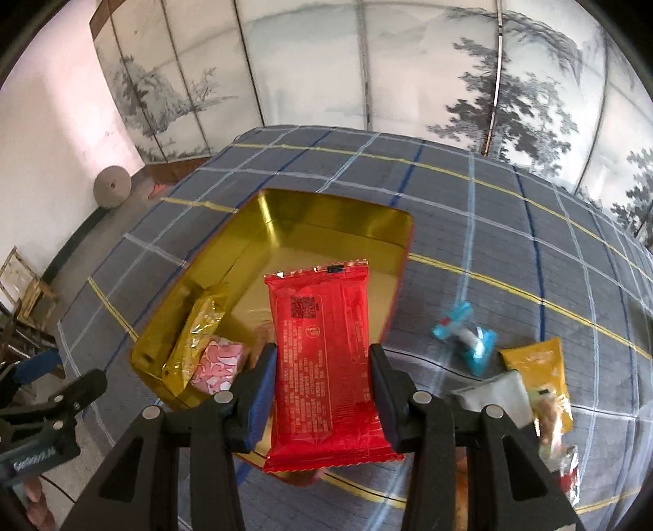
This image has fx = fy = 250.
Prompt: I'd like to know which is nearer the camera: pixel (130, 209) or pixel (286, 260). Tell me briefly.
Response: Of pixel (130, 209) and pixel (286, 260), nearest the camera position is pixel (286, 260).

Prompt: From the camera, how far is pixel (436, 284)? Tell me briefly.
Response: Seen from the camera, pixel (436, 284) lies at a depth of 22.6 cm.

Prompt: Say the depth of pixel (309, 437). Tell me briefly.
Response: Relative to the camera, pixel (309, 437) sits at a depth of 9.3 cm.

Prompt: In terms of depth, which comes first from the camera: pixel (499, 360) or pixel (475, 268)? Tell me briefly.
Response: Of pixel (475, 268) and pixel (499, 360), the one nearer the lens is pixel (499, 360).

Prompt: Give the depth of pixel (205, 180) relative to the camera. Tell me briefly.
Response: Pixel (205, 180) is at a depth of 42.2 cm.

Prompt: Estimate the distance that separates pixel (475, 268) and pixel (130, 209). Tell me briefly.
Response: A straight line from pixel (475, 268) to pixel (130, 209) would be 264.1 cm long.

